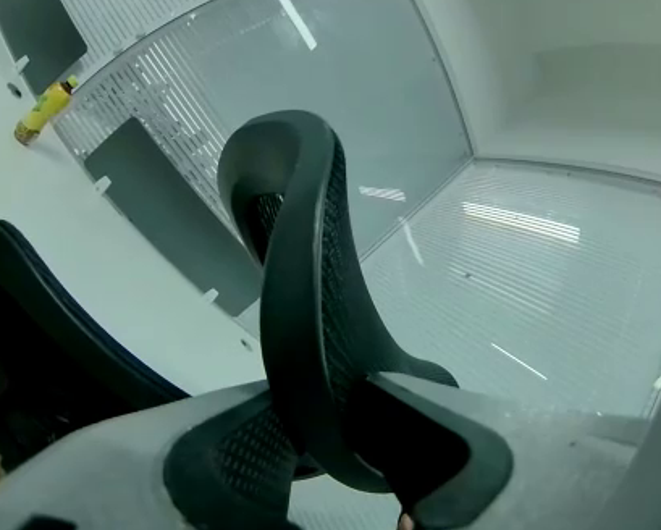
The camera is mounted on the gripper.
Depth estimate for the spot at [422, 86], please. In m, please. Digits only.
1.054
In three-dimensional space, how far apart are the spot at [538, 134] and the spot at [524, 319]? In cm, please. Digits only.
137.8
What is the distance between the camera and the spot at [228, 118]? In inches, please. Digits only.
29.8
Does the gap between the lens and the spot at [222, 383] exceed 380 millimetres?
yep
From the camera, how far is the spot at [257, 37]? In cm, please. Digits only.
68.6
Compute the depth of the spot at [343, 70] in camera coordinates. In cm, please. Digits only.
86.7
